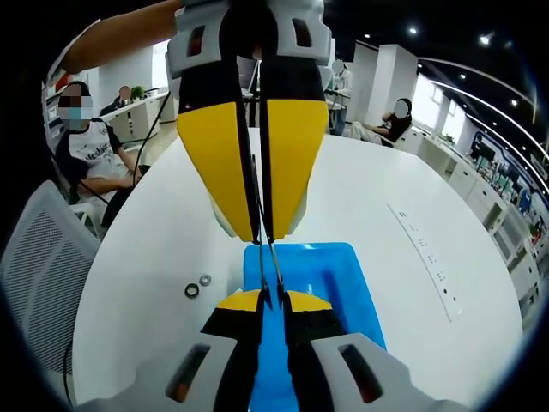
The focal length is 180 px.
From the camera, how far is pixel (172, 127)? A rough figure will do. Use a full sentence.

The z-distance from the camera to pixel (172, 127) is 3.00 metres.

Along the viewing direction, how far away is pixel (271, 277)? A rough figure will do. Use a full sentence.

The camera depth at pixel (271, 277) is 0.21 metres.

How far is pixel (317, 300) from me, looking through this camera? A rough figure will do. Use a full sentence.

From where the picture was taken, pixel (317, 300) is about 0.09 metres away.

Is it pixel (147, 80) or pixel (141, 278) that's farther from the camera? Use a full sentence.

Seen from the camera, of pixel (147, 80) and pixel (141, 278) the further one is pixel (147, 80).

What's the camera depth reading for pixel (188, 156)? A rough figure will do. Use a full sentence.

From the viewpoint of this photo, pixel (188, 156) is 0.43 metres away.

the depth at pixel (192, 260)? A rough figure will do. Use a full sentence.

The distance from the camera to pixel (192, 260) is 0.21 metres.

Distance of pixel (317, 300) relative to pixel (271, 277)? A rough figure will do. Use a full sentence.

distance from pixel (271, 277) to pixel (317, 300) is roughly 0.13 metres

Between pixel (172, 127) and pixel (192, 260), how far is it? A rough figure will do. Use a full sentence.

The distance separating pixel (192, 260) and pixel (172, 127) is roughly 3.86 metres.

